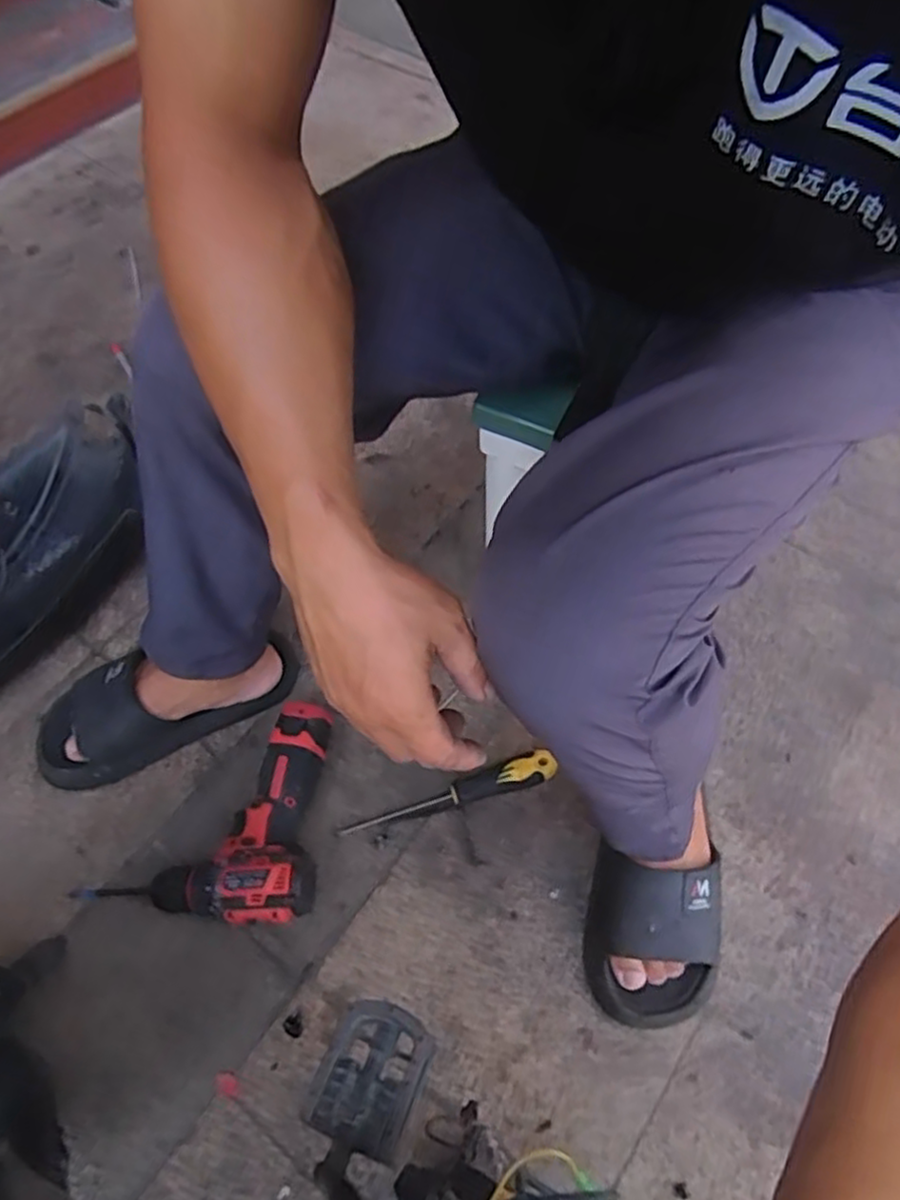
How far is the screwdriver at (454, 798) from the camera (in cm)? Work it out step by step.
Edge pixels: (337, 833), (555, 761)
Physical span parallel to the image plane ≈ 22.7 cm
Span in the image = √((555 − 337)² + (833 − 761)²) = 230 px
Focal length ≈ 710 px
Depth = focal length × physical span ÷ span in the image = 710 × 22.7 ÷ 230 = 70.1 cm
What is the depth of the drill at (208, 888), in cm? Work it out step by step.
Edge pixels: (99, 898), (315, 703)
Physical span parallel to the image plane ≈ 27.9 cm
Span in the image = √((315 − 99)² + (898 − 703)²) = 291 px
Depth = focal length × physical span ÷ span in the image = 710 × 27.9 ÷ 291 = 68.1 cm
